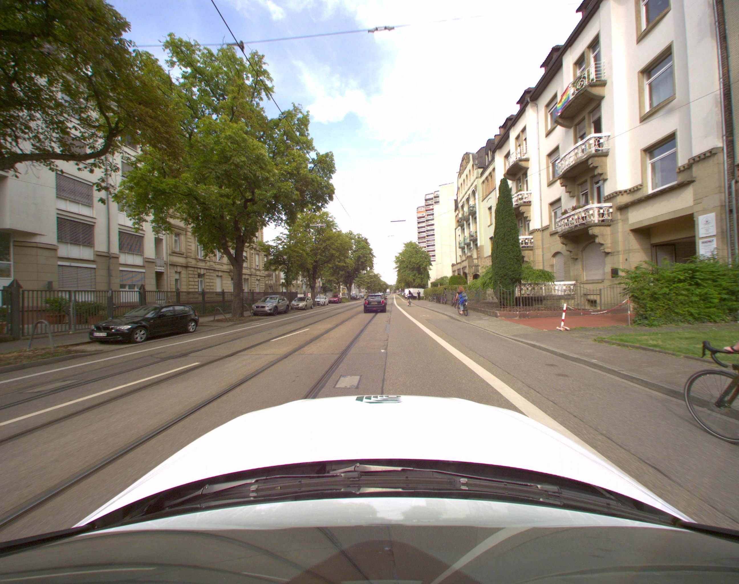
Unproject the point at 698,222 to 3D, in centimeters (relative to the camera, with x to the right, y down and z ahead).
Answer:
(1165, -241, 995)

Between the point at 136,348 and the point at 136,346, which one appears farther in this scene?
the point at 136,346

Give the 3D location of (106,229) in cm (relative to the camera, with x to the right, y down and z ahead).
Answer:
(-1939, -437, 1997)

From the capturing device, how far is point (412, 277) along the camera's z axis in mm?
62399

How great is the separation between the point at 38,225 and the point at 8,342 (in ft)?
33.0

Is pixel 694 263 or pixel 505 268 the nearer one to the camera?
pixel 694 263

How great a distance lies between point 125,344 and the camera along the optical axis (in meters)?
10.5

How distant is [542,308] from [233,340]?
48.5ft

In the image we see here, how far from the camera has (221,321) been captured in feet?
56.9

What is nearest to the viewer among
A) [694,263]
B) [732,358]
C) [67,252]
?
[732,358]

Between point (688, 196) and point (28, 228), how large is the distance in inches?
1245

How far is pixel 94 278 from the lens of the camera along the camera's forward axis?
1918cm

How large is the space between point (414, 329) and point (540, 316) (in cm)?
653

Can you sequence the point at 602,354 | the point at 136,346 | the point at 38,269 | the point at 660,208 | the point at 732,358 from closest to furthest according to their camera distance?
1. the point at 732,358
2. the point at 602,354
3. the point at 136,346
4. the point at 660,208
5. the point at 38,269

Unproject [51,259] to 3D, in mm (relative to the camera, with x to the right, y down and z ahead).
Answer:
(-19605, -1839, 16770)

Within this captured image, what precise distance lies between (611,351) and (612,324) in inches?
185

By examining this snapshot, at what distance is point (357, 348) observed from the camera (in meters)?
7.59

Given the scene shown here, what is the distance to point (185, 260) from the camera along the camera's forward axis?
90.8 feet

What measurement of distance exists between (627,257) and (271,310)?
2238 cm

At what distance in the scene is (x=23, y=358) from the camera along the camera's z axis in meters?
7.57

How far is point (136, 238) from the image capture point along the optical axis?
22.5 m

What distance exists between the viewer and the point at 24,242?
51.9 ft

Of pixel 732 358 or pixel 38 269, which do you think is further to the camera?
pixel 38 269
